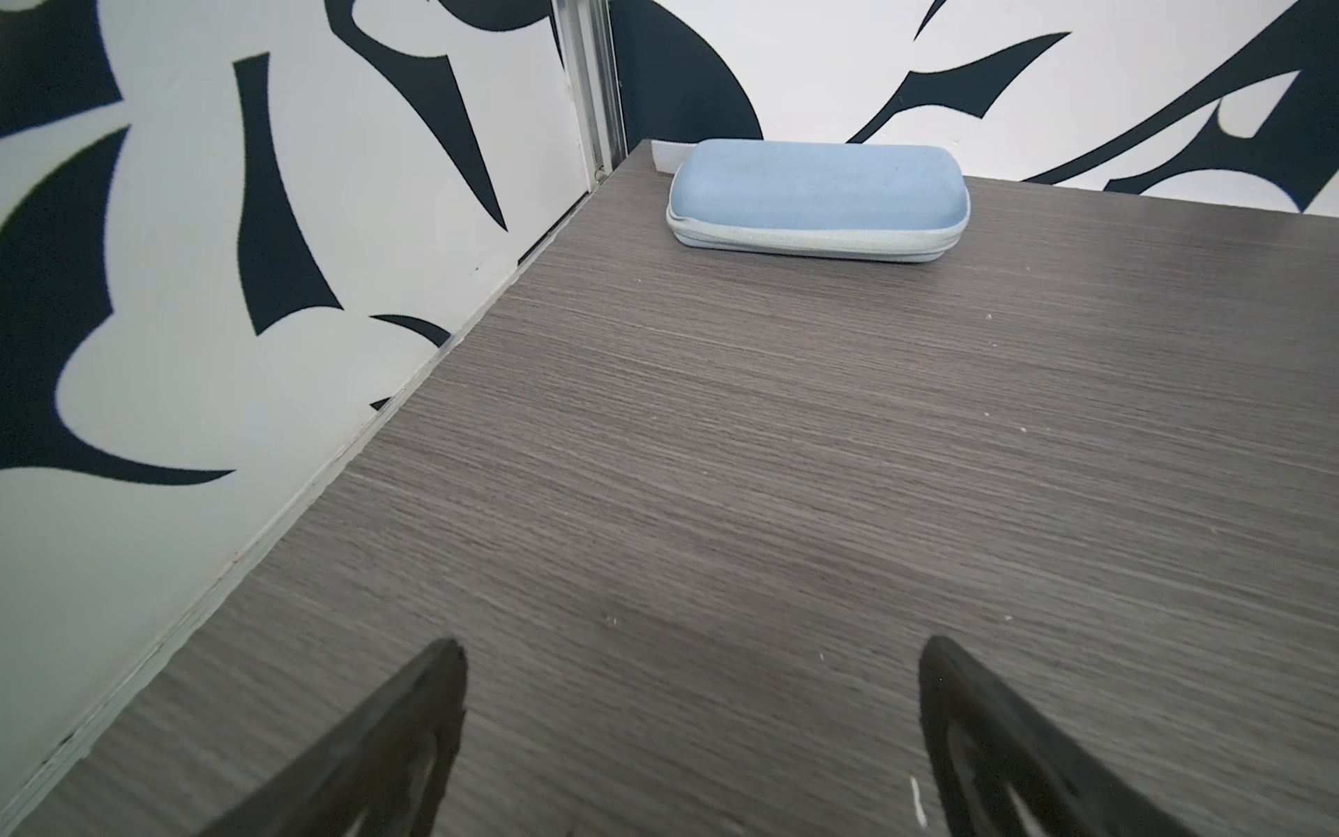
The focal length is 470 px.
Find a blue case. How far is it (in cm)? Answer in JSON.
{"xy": [797, 199], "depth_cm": 26.7}
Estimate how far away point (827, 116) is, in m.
0.383
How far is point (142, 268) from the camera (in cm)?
18.5
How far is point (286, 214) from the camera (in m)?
0.227
